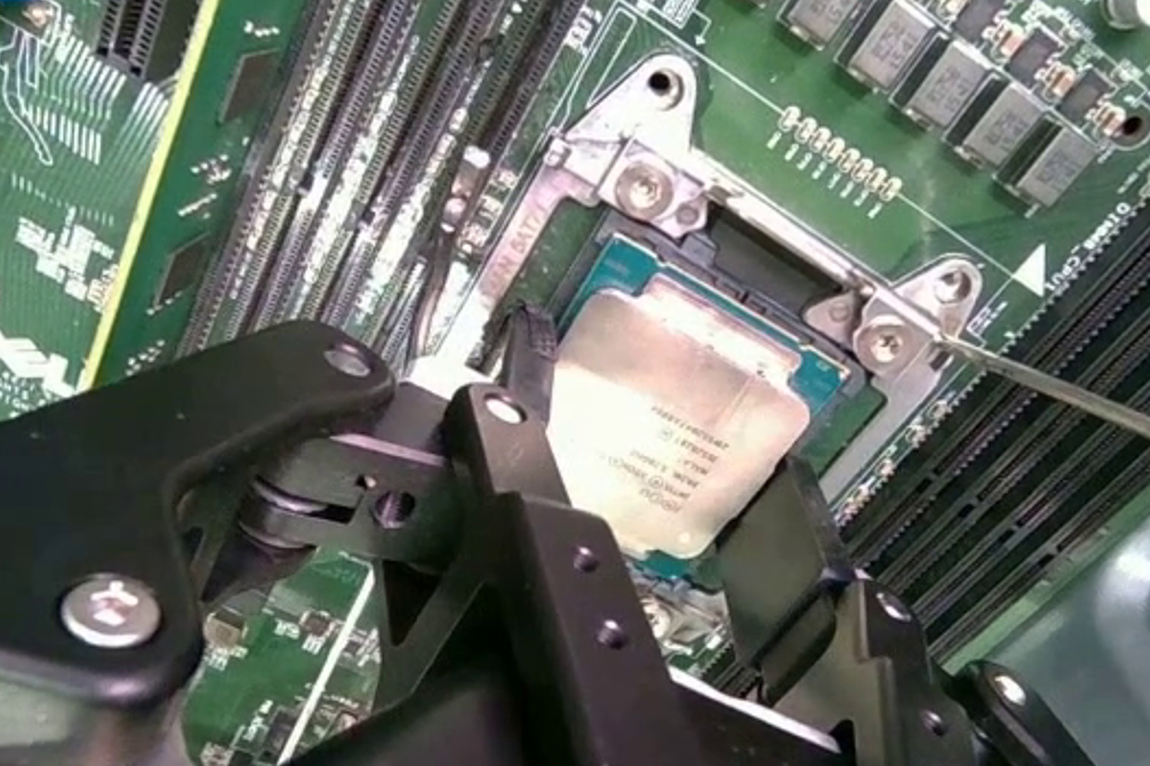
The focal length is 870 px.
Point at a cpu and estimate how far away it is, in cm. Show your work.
Location: (668, 437)
Opposite edges: (556, 351), (766, 476)
Apparent size = √((766 − 556)² + (476 − 351)²) = 244 px
Physical size ≈ 4.2 cm
Depth = focal length × physical size / apparent size = 870 × 4.2 / 244 = 15.0 cm
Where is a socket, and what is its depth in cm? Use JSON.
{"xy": [828, 385], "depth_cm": 14.7}
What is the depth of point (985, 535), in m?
0.163
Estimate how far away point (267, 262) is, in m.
0.140
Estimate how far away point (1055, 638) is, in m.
0.169
